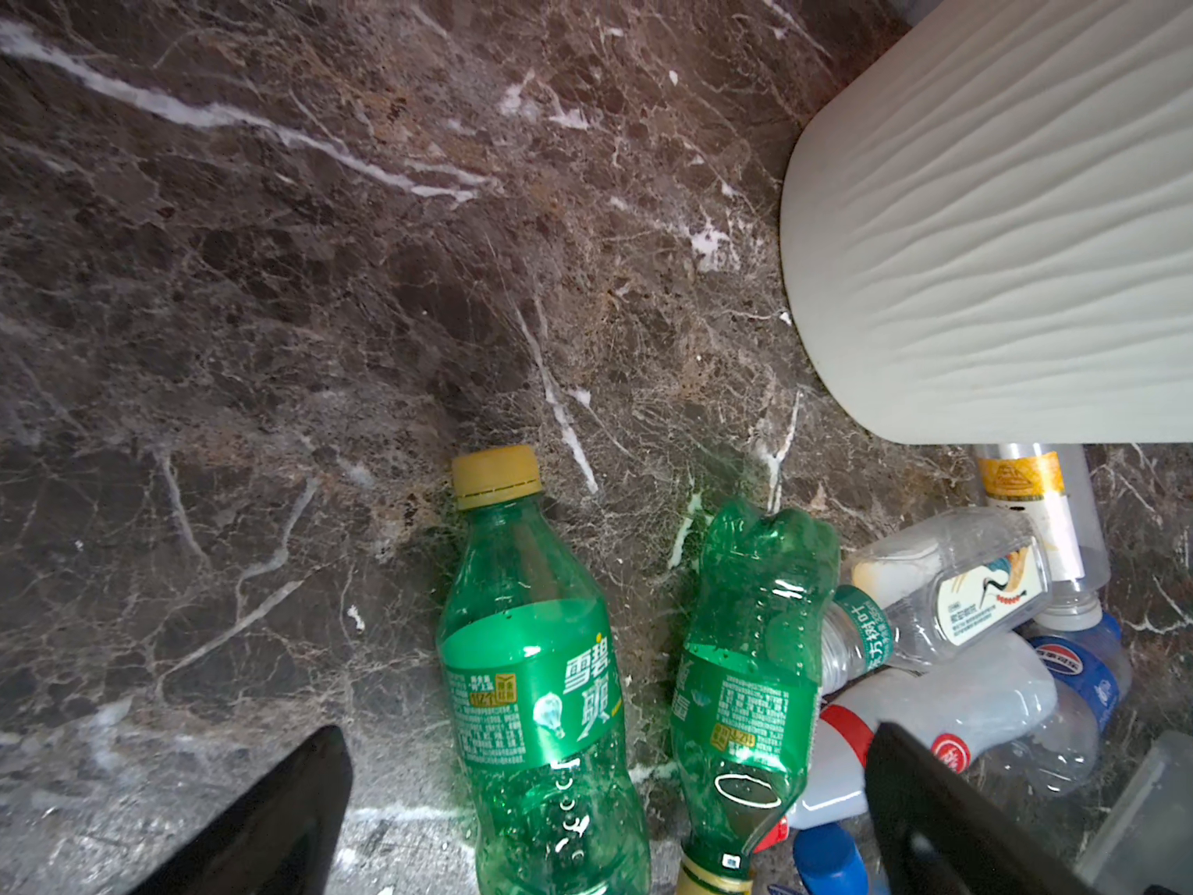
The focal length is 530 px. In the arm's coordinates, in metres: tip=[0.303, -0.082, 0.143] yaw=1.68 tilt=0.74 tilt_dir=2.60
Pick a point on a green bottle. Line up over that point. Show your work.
Green bottle: at (527, 641)
Where the gripper would land: (472, 649)
Offset right in the picture ≈ 0.015 m
Offset up in the picture ≈ 0.002 m
Picture right, in the arm's axes = (cos(yaw), sin(yaw)) = (cos(1.68), sin(1.68)) = (-0.109, 0.994)
Picture up, in the arm's axes = (-sin(yaw), cos(yaw)) = (-0.994, -0.109)
Move = offset right * picture right + offset up * picture up = 0.015 * (-0.109, 0.994) + 0.002 * (-0.994, -0.109) = (-0.004, 0.015) m
Target = tip + move = (0.303, -0.082) + (-0.004, 0.015) = (0.299, -0.067) m
Length of the move = sqrt((-0.004)^2 + 0.015^2) = 0.016 m
Already lined up (within 0.02 m)? 0.016 < 0.02, so yes
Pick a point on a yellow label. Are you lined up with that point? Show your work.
Yellow label: at (1016, 479)
Where the gripper would land: (472, 649)
Offset right in the picture ≈ 0.371 m
Offset up in the picture ≈ 0.057 m
Picture right, in the arm's axes = (cos(yaw), sin(yaw)) = (cos(1.68), sin(1.68)) = (-0.109, 0.994)
Picture up, in the arm's axes = (-sin(yaw), cos(yaw)) = (-0.994, -0.109)
Move = offset right * picture right + offset up * picture up = 0.371 * (-0.109, 0.994) + 0.057 * (-0.994, -0.109) = (-0.097, 0.363) m
Target = tip + move = (0.303, -0.082) + (-0.097, 0.363) = (0.206, 0.281) m
Length of the move = sqrt((-0.097)^2 + 0.363^2) = 0.376 m
Lined up (within 0.02 m)? 0.376 >= 0.02, so no
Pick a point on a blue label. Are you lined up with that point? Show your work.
Blue label: at (1067, 658)
Where the gripper would land: (472, 649)
Offset right in the picture ≈ 0.402 m
Offset up in the picture ≈ -0.055 m
Picture right, in the arm's axes = (cos(yaw), sin(yaw)) = (cos(1.68), sin(1.68)) = (-0.109, 0.994)
Picture up, in the arm's axes = (-sin(yaw), cos(yaw)) = (-0.994, -0.109)
Move = offset right * picture right + offset up * picture up = 0.402 * (-0.109, 0.994) + (-0.055) * (-0.994, -0.109) = (0.011, 0.406) m
Target = tip + move = (0.303, -0.082) + (0.011, 0.406) = (0.314, 0.324) m
Length of the move = sqrt(0.011^2 + 0.406^2) = 0.406 m
Lined up (within 0.02 m)? 0.406 >= 0.02, so no
